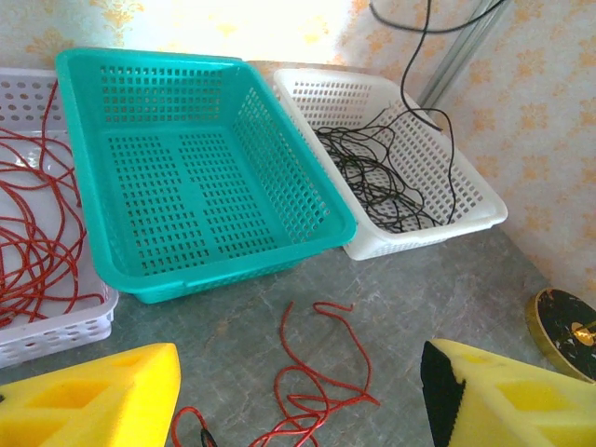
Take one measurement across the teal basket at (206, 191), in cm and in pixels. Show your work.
Physical size: about 26.1 cm
Edge pixels: (78, 183), (301, 137)
Apparent size = sqrt((301 - 78)^2 + (183 - 137)^2) = 228 px
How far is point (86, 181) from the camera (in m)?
0.330
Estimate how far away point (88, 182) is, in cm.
33.0
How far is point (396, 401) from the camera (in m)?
0.404
